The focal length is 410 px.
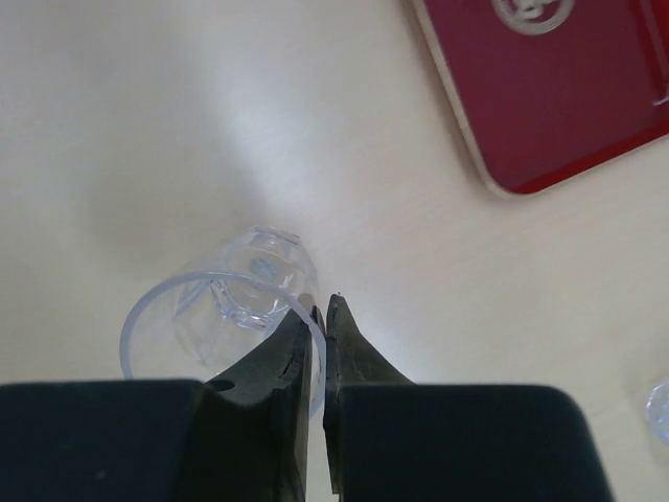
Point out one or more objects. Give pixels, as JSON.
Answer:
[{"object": "tipped glass", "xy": [225, 298]}]

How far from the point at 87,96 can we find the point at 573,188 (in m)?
0.306

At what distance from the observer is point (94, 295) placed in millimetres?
231

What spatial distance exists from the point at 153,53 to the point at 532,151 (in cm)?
23.9

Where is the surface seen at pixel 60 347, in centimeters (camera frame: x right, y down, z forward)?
(-15.6, 5.3, 23.0)

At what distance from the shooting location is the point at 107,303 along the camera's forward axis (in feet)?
0.763

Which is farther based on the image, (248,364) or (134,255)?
(134,255)

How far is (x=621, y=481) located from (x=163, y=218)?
1.203 feet

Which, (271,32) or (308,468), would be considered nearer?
(308,468)

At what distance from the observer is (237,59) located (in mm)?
237

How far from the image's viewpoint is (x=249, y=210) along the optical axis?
243mm

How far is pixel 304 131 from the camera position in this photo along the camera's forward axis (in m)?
0.245

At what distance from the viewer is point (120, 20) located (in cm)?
22.5

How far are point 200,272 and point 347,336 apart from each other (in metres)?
0.159

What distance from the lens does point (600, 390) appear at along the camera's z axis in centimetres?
29.2

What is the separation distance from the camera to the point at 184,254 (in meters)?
0.238

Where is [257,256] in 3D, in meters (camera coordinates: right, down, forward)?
(-0.046, 0.002, 0.242)

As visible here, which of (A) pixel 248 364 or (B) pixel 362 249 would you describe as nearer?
(A) pixel 248 364
